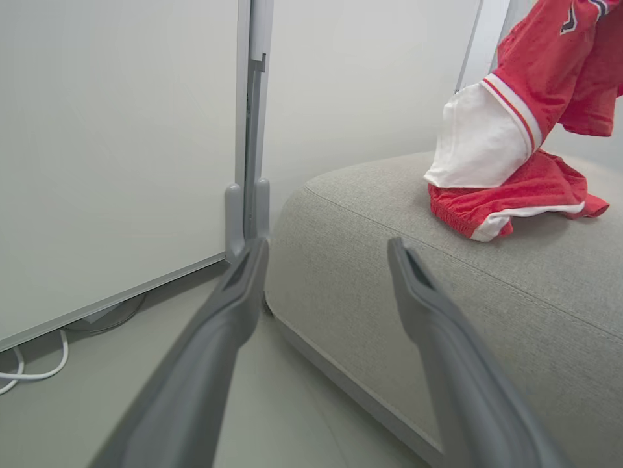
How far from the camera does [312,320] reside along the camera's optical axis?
0.46 metres

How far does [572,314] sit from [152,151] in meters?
0.59

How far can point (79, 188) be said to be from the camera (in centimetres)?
47.5

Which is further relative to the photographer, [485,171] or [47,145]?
[47,145]

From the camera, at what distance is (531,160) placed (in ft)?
1.06

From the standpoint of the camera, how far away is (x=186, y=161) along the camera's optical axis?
1.917ft

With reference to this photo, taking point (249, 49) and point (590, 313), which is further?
point (249, 49)

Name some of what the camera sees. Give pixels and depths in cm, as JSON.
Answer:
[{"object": "grey post", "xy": [252, 132], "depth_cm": 66.6}, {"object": "lettered jersey", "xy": [540, 97], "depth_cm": 28.7}]

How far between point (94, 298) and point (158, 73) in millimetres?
384

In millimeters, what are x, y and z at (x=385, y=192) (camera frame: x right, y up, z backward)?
(99, 56, -413)

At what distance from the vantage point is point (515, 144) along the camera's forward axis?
0.30m

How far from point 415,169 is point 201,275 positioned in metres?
0.56

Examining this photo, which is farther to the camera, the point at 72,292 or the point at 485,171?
the point at 72,292

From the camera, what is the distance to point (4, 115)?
38.3 cm

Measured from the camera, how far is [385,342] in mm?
368

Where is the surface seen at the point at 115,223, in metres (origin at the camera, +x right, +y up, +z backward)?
(-0.317, 0.017, -0.535)

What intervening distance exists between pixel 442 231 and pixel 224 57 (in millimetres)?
477

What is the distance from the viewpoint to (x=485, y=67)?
1.19 m
